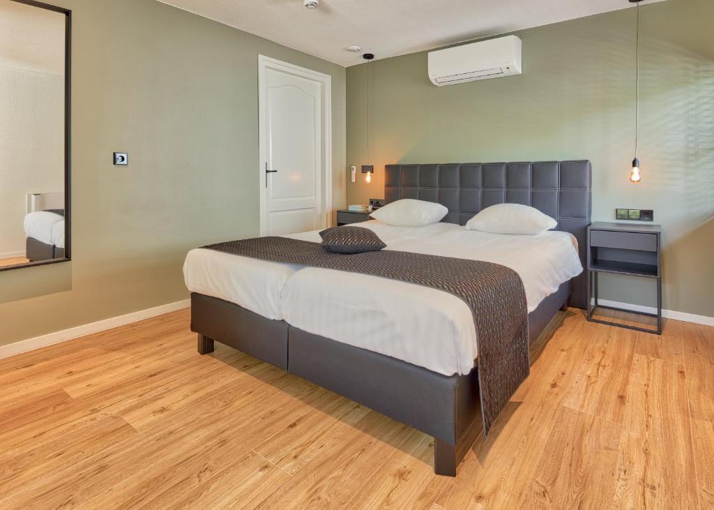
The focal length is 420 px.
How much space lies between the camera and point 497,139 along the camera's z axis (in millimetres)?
3957

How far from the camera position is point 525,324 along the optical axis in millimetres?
2074

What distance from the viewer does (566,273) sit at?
2.91 m

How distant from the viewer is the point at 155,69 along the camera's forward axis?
326 cm

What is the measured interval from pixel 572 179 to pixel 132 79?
3492 mm

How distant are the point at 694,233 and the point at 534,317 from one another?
1.79m

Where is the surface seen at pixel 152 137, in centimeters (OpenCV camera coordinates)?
(-158, -91, 328)

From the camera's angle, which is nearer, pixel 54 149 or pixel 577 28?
pixel 54 149

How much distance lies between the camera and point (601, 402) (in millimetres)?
2098

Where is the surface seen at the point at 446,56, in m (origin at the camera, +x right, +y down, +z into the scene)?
(0.82, -1.83, 3.91)

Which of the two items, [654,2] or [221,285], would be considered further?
[654,2]

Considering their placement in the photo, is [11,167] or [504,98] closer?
[11,167]

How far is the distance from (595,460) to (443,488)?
64 centimetres

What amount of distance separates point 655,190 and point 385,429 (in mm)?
2861

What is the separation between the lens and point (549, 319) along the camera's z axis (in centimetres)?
271

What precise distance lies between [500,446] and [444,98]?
344 centimetres

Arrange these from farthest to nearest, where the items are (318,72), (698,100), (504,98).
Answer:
1. (318,72)
2. (504,98)
3. (698,100)

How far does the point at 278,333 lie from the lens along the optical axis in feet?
7.05

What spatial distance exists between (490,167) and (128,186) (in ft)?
9.90

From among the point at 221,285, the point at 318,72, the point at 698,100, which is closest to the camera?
the point at 221,285

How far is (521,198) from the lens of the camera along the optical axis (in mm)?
3715

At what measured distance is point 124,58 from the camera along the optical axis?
306 cm

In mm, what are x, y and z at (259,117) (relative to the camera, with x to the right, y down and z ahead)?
(-942, -1321, 4082)
